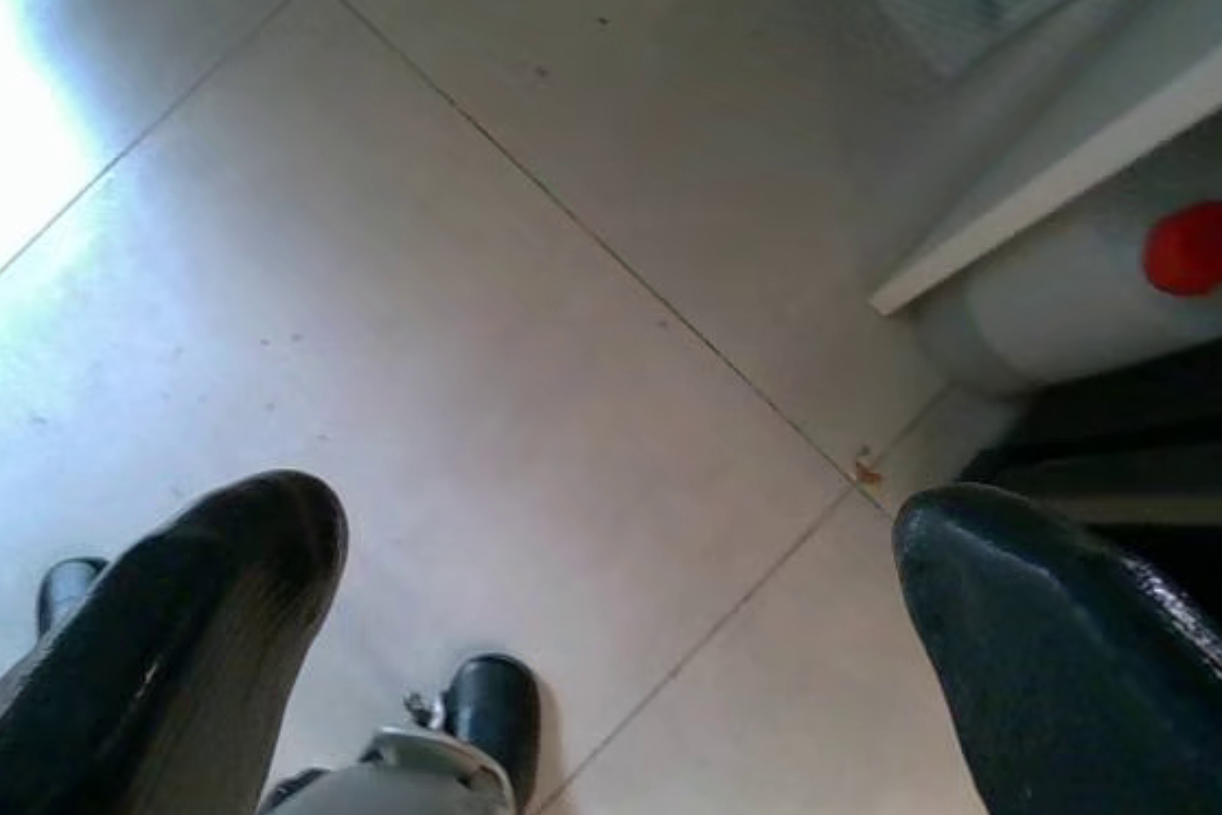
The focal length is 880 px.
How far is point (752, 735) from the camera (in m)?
0.65
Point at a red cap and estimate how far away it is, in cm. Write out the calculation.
Pixel: (1201, 248)
Opposite edges: (1192, 207), (1192, 294)
Apparent span = 294 - 207 = 87 px
Real span: about 4.4 cm
Depth = focal length * real span / apparent span = 880 * 4.4 / 87 = 44.5 cm
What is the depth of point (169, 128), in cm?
67.7
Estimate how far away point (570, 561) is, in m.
0.66
